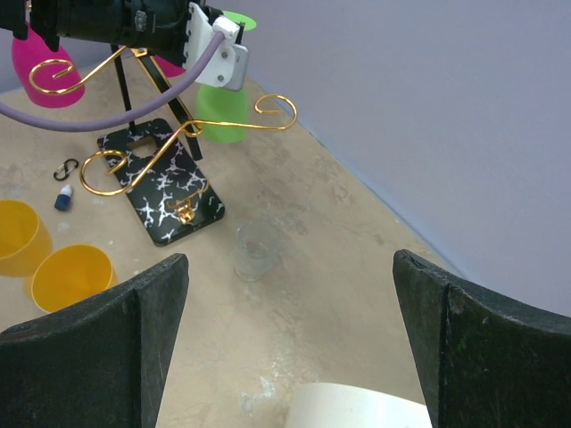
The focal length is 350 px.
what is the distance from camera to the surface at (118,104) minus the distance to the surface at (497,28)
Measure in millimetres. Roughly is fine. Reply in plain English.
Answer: Relative to the camera, the surface at (118,104) is deeper than the surface at (497,28) by 278 mm.
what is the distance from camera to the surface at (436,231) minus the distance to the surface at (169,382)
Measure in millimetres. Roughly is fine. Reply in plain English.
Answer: Relative to the camera, the surface at (436,231) is deeper than the surface at (169,382) by 207 mm.
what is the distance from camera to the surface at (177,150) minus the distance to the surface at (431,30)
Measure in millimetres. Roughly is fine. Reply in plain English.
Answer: Relative to the camera, the surface at (177,150) is deeper than the surface at (431,30) by 165 mm.
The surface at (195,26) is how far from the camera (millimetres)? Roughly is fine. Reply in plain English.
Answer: In this image, the depth of the surface at (195,26) is roughly 326 mm.
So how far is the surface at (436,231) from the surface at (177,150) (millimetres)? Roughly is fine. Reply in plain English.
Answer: The surface at (177,150) lies at a distance from the surface at (436,231) of about 547 mm.
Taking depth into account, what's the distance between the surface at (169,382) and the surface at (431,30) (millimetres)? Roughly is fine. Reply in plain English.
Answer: The distance separating the surface at (169,382) and the surface at (431,30) is roughly 655 mm.
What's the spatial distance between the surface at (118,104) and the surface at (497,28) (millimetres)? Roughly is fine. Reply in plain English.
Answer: Going straight from the surface at (118,104) to the surface at (497,28) covers 706 mm.
